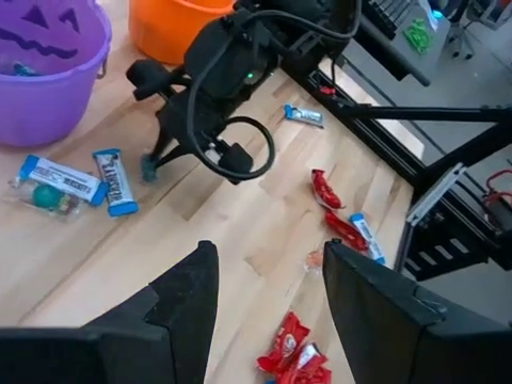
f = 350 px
To aim at the purple bucket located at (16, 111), where should the TCP go, across and up or down (m)? Number only. Count right and down as positive. -> -0.223, -0.019
how much further does the gripper need to advance to be level with the purple bucket
(in m) Number only. -> 0.234
